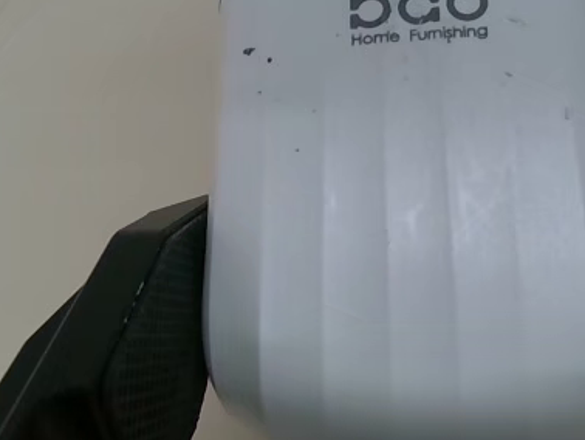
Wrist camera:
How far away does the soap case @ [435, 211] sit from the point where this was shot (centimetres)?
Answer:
approximately 7.3 centimetres
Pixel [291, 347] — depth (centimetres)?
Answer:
approximately 7.3 centimetres
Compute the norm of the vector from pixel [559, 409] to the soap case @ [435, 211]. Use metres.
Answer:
approximately 0.026 metres
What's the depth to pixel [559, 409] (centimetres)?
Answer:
approximately 6.6 centimetres
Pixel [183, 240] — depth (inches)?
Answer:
approximately 3.2 inches
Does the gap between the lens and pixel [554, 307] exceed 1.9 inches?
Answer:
yes
